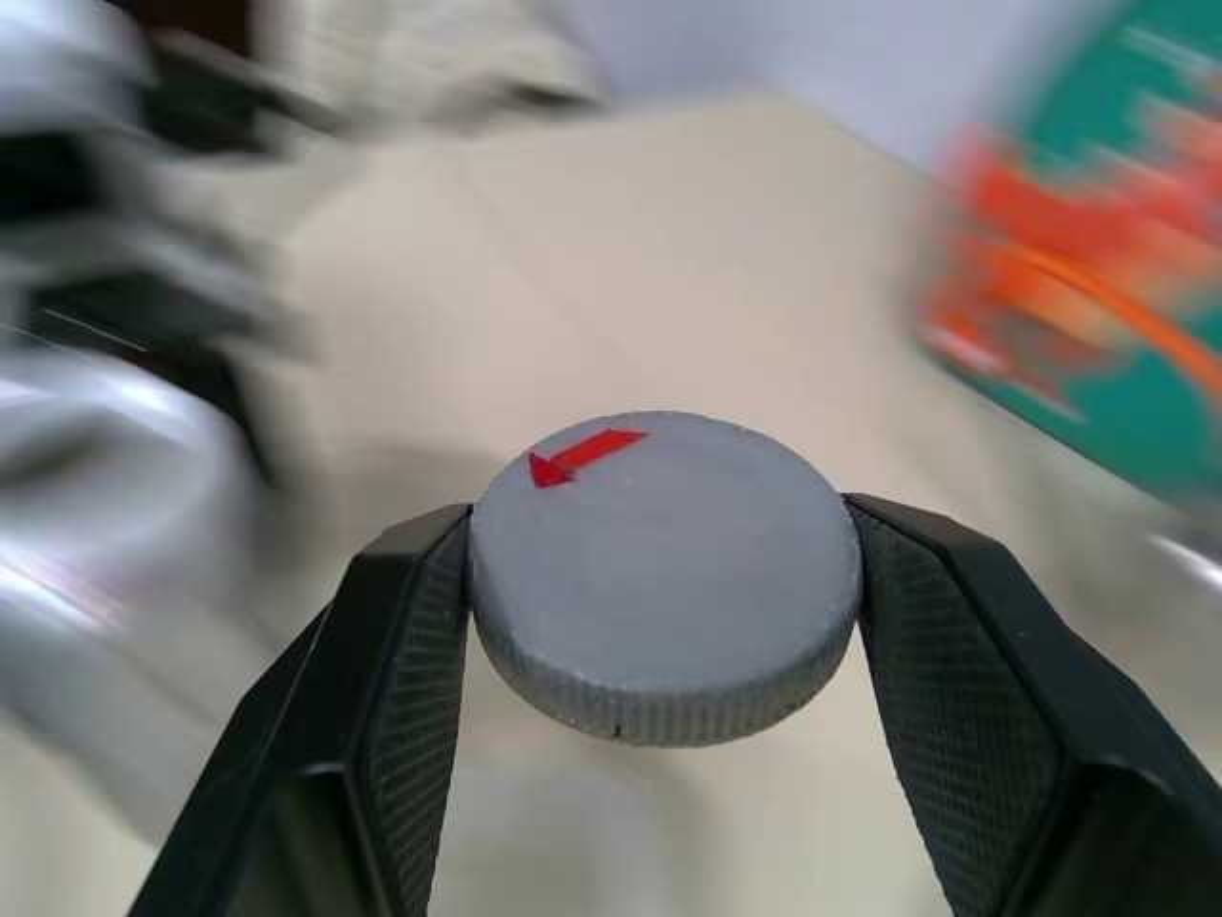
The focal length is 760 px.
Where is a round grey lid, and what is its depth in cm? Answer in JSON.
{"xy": [663, 575], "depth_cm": 8.9}
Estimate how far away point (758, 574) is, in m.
0.089
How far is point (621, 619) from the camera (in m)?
0.084
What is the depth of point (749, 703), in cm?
7.8
